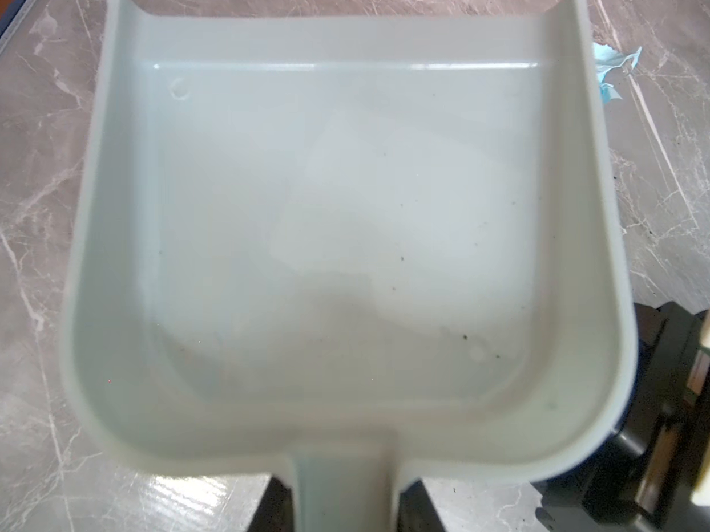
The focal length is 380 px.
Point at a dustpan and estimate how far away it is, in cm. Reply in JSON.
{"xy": [349, 312], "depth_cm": 10.2}
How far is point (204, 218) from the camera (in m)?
0.105
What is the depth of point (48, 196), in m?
0.233
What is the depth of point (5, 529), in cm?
20.5
